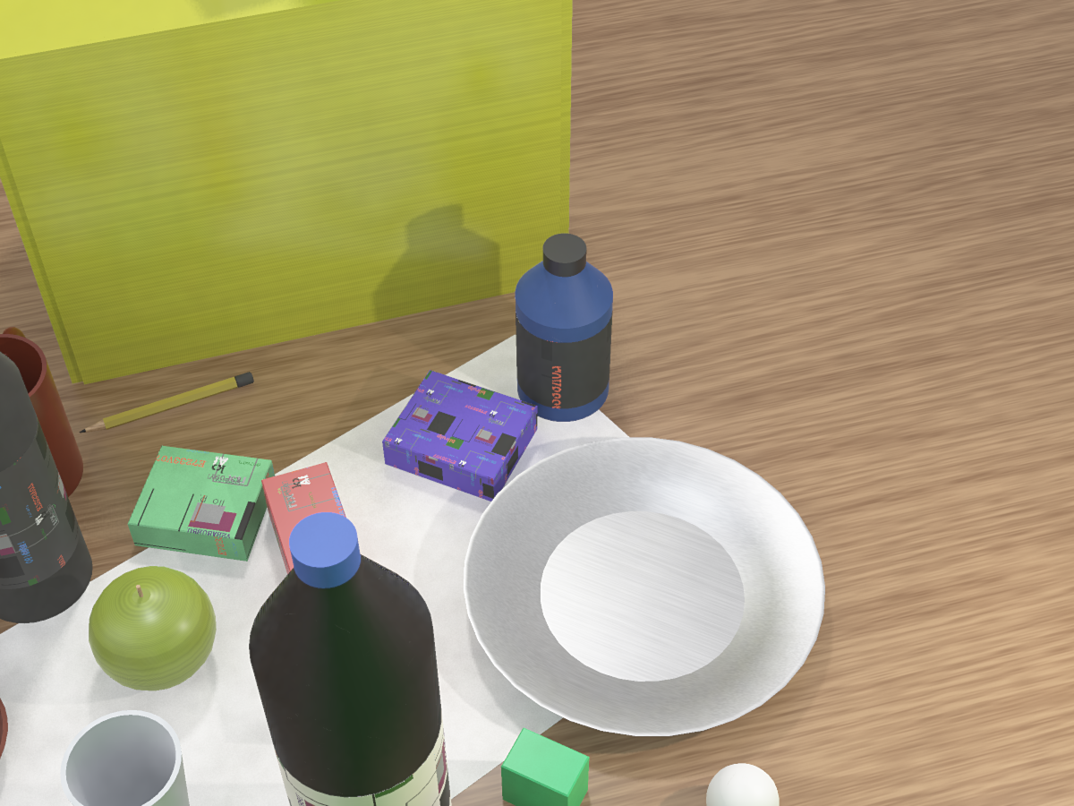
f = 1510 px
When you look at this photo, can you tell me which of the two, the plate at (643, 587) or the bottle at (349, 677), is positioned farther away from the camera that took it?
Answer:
The plate.
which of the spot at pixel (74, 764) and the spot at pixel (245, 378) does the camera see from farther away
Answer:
The spot at pixel (245, 378).
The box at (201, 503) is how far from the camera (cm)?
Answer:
Approx. 103.8 centimetres.
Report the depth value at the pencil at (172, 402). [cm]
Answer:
Approx. 112.4 centimetres.
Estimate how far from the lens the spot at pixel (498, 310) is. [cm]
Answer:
Approx. 119.7 centimetres.
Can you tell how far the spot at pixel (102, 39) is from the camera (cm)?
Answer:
Approx. 94.3 centimetres.
